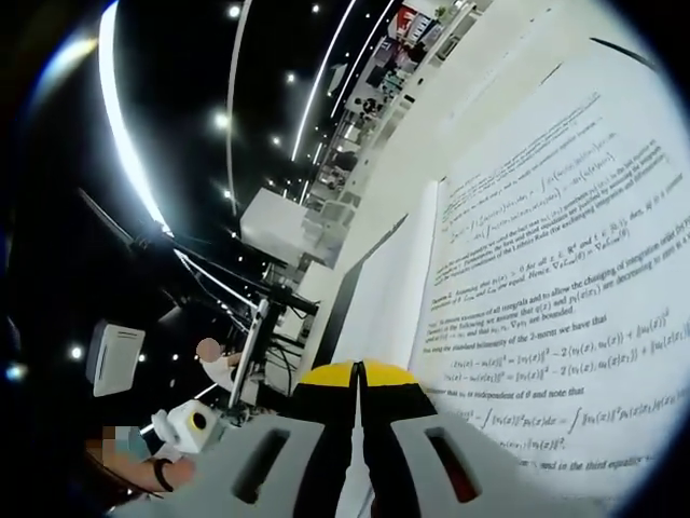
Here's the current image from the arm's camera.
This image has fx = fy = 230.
- the point at x=415, y=367 or the point at x=513, y=292 in front: point at x=513, y=292
- the point at x=297, y=216 range from camera (cm): 445.7
- the point at x=431, y=111 or the point at x=418, y=283 in front: point at x=418, y=283
- depth of the point at x=276, y=308 (cm): 57.1
- the point at x=289, y=166 camera depth (cm): 474.0
- measured distance the point at x=431, y=111 to the point at x=415, y=367 (cm): 43.4
